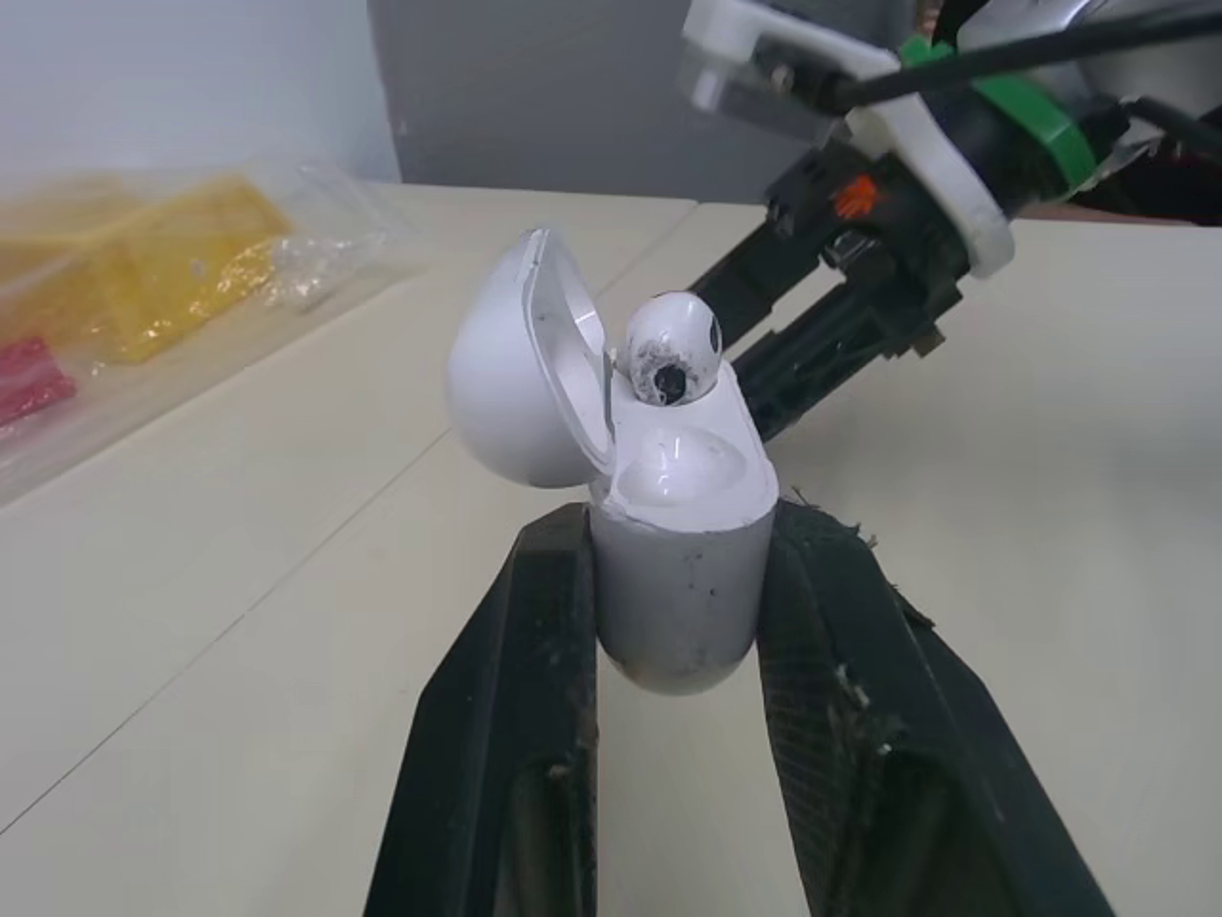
Question: pos of the lid relative to cam, x right, y down, z forward, in millimetres
Answer: (-8, -9, 76)

Question: in camera coordinates (x right, y down, z forward), what is the position of the white earbud? use millimetres.
Answer: (7, -12, 88)

